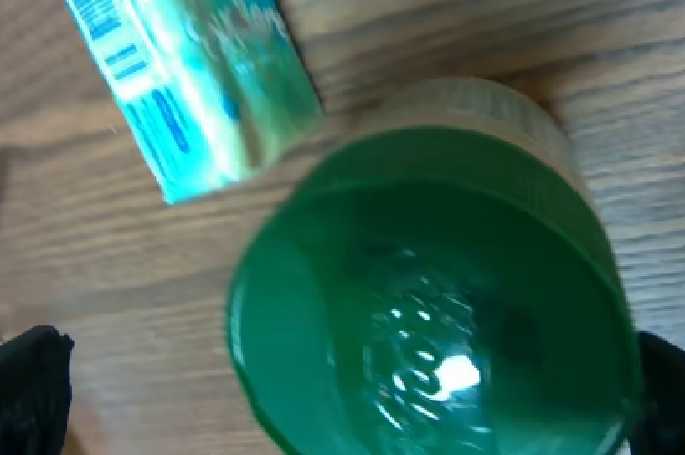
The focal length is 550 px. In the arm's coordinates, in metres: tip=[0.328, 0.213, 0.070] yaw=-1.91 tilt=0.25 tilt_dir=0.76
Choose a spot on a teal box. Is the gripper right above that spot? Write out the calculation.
Teal box: pixel (169, 27)
Going straight down, the gripper lands at: (355, 356)
Error right in the image ≈ -0.047 m
Error up in the image ≈ 0.053 m
Image right, in the arm's axes = (cos(yaw), sin(yaw)) = (cos(-1.91), sin(-1.91)) = (-0.333, -0.943)
Image up, in the arm's axes = (-sin(yaw), cos(yaw)) = (0.943, -0.333)
Move = error right · image right + error up · image up = -0.047 · (-0.333, -0.943) + 0.053 · (0.943, -0.333) = (0.066, 0.027) m
Target = tip + move = (0.328, 0.213) + (0.066, 0.027) = (0.394, 0.240) m
Distance to move = √(0.066² + 0.027²) = 0.071 m
Lined up (within 0.02 m)? 0.071 ≥ 0.02, so no
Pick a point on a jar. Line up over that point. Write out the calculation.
Jar: pixel (431, 311)
Going straight down, the gripper lands at: (355, 356)
Error right in the image ≈ 0.013 m
Error up in the image ≈ 0.017 m
Image right, in the arm's axes = (cos(yaw), sin(yaw)) = (cos(-1.91), sin(-1.91)) = (-0.333, -0.943)
Image up, in the arm's axes = (-sin(yaw), cos(yaw)) = (0.943, -0.333)
Move = error right · image right + error up · image up = 0.013 · (-0.333, -0.943) + 0.017 · (0.943, -0.333) = (0.012, -0.018) m
Target = tip + move = (0.328, 0.213) + (0.012, -0.018) = (0.340, 0.195) m
Distance to move = √(0.012² + (-0.018)²) = 0.022 m
Already lined up (within 0.02 m)? 0.022 ≥ 0.02, so no
